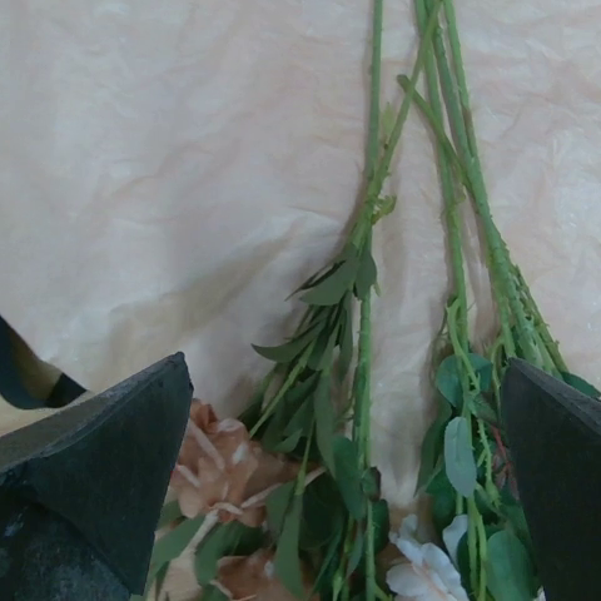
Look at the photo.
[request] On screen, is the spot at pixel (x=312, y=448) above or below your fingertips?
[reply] below
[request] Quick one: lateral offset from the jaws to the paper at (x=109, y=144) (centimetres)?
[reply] 12 cm left
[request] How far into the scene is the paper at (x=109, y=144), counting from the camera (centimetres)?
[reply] 27 cm
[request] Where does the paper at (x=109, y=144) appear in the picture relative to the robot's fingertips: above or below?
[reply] above
